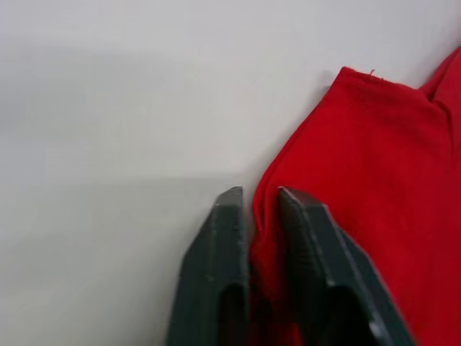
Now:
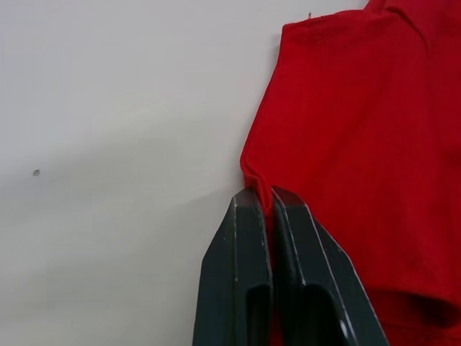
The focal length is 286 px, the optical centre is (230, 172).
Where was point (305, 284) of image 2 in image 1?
on the gripper
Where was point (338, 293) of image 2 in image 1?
on the gripper
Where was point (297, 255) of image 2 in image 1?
on the gripper
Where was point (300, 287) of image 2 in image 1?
on the gripper
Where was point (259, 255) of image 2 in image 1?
on the gripper
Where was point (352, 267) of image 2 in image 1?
on the gripper
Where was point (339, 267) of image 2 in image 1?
on the gripper
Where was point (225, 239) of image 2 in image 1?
on the gripper
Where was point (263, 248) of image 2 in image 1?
on the gripper
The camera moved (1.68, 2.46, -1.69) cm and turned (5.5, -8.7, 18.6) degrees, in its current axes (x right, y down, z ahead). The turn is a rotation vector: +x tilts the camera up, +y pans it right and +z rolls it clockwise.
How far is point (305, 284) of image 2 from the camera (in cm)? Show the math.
In image 1: it moves with the camera, so can't triangulate
Depth by eye ≈ 5.7 cm
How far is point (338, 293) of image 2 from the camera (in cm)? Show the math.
In image 1: it moves with the camera, so can't triangulate
Depth by eye ≈ 5.6 cm
